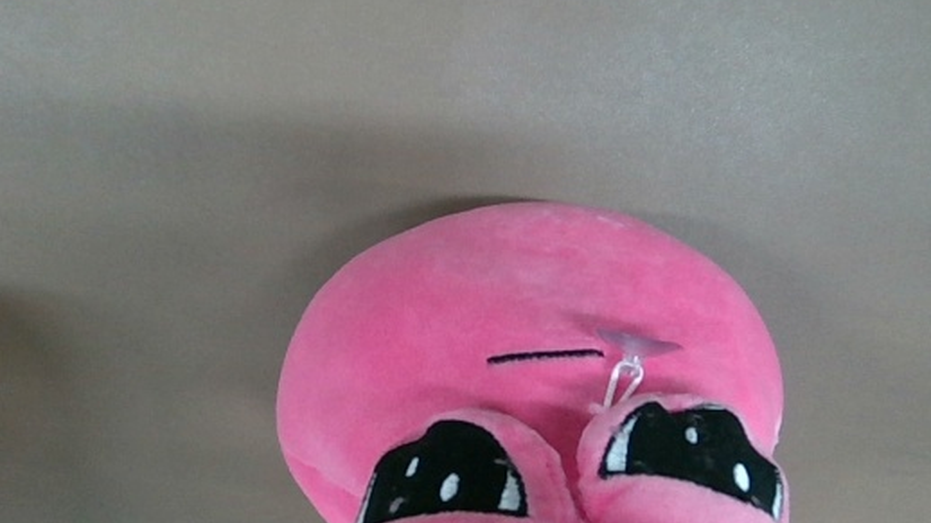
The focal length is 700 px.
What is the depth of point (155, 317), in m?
0.333
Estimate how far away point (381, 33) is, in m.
0.294
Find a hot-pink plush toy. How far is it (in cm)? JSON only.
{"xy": [525, 376], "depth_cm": 19.7}
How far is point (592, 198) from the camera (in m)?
0.312
